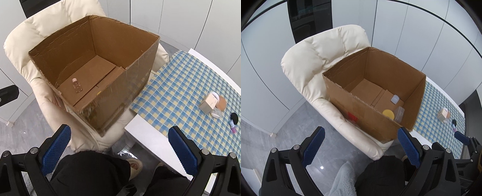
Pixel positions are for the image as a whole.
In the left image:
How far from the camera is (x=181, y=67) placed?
443 mm

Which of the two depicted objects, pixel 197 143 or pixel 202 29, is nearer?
pixel 197 143

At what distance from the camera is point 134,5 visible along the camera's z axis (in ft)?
3.527

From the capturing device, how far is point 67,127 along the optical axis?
3.90 inches

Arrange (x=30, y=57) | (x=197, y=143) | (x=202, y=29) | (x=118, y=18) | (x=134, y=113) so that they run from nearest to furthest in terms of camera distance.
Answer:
1. (x=30, y=57)
2. (x=197, y=143)
3. (x=134, y=113)
4. (x=202, y=29)
5. (x=118, y=18)

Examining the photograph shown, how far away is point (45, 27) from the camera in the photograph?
363 millimetres

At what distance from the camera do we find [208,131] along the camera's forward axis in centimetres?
31.0

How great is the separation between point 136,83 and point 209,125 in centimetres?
30.6

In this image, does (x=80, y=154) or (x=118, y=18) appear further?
(x=118, y=18)

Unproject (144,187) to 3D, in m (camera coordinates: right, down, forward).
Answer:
(0.159, 0.592, 0.591)

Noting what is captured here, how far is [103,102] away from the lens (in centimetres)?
22.2

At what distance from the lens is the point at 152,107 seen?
36.2 centimetres

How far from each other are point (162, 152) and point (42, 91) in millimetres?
423

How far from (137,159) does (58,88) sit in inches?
22.75

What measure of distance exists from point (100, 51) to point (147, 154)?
682 millimetres

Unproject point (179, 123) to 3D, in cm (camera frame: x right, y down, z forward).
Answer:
(18.9, 8.4, 33.5)

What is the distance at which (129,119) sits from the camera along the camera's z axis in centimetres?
40.9

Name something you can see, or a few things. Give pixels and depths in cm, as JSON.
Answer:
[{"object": "small bottle", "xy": [77, 86], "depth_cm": 44.0}, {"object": "wooden block", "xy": [208, 104], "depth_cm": 30.5}, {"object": "bench", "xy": [184, 86], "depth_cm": 39.9}]
